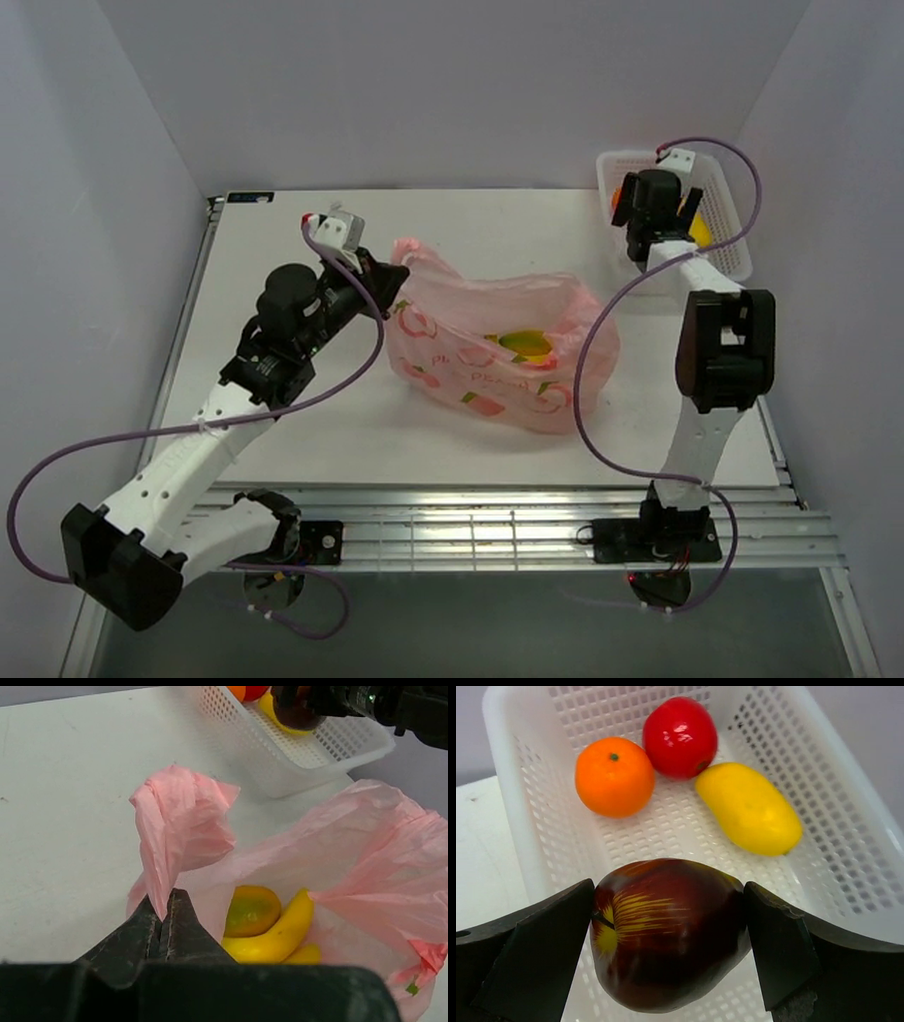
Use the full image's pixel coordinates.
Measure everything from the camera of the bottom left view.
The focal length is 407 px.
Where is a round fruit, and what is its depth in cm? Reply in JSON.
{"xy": [251, 910], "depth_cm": 44.1}
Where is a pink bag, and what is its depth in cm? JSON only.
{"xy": [400, 849], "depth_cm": 33.7}
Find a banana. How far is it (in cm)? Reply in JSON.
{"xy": [274, 937], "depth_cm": 42.5}
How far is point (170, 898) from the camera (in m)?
0.133
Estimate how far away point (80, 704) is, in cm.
65.3
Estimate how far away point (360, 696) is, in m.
0.431
